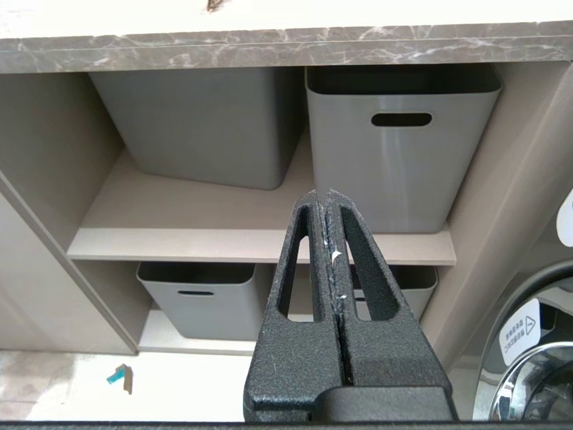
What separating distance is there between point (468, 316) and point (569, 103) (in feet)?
1.472

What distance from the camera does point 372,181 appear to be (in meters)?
0.611

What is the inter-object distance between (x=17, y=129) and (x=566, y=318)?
2.564 ft

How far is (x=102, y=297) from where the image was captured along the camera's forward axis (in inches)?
33.83

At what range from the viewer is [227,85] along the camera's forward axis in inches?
24.96

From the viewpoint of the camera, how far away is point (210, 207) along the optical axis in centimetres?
80.0

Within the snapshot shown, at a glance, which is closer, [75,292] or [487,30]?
[487,30]

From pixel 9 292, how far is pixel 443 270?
897 millimetres

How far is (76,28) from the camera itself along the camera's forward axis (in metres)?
0.376

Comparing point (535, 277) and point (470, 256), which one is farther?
point (470, 256)

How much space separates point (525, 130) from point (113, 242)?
0.702 metres

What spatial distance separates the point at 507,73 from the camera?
1.588 ft

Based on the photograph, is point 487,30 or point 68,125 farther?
point 68,125

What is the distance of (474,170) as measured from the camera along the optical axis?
58.8cm

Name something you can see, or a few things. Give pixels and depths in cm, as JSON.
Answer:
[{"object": "grey storage tubs", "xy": [403, 149], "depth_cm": 55.6}]

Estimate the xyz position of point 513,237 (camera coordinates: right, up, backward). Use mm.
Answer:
(321, -31, -543)

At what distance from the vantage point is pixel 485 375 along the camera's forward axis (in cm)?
53.6

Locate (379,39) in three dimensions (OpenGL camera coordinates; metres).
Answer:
(0.085, 0.161, -0.354)
